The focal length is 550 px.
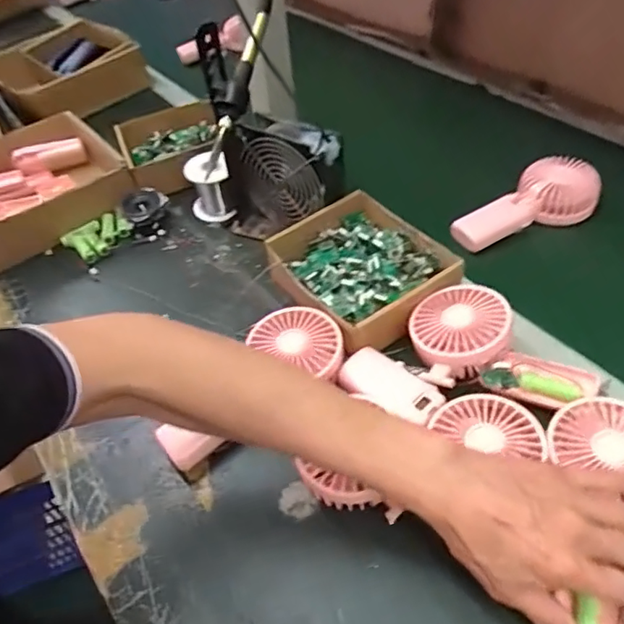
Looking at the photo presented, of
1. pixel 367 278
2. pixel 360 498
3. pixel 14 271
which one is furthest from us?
pixel 14 271

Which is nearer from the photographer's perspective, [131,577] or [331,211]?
[131,577]

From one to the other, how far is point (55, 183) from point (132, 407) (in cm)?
53.1

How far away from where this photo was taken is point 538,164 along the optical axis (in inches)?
26.09

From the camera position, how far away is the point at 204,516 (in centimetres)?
44.5

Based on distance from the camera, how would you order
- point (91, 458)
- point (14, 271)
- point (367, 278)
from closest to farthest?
point (91, 458) → point (367, 278) → point (14, 271)

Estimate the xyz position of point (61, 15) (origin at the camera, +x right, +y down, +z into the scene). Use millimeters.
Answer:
(-560, -664, 1238)

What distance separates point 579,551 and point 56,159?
76.7 centimetres

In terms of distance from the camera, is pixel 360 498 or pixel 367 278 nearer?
pixel 360 498

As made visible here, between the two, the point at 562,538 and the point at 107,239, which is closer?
the point at 562,538

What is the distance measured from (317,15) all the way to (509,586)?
1.087 metres

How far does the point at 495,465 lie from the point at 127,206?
1.773 ft

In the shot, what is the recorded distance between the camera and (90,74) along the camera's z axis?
871mm

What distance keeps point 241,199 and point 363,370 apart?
0.941 feet

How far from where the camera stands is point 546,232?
63.3 centimetres

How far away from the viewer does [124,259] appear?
2.178 feet

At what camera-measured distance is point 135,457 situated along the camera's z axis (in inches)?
19.09

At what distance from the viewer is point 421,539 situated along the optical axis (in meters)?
0.420

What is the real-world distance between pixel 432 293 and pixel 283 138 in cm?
23.1

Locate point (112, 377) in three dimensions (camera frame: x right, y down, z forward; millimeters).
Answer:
(-120, 39, 333)

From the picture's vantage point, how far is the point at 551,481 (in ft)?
1.198

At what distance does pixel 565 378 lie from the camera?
48.4 centimetres

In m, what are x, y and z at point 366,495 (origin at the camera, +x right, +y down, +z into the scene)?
(0.040, 0.136, 0.409)
